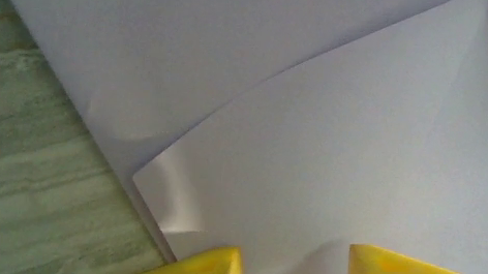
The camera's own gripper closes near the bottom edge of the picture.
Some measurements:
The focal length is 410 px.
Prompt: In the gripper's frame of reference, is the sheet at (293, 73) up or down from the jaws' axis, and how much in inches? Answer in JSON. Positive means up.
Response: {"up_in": 1.6}

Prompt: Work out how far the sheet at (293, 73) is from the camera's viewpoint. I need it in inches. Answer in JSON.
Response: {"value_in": 3.5}

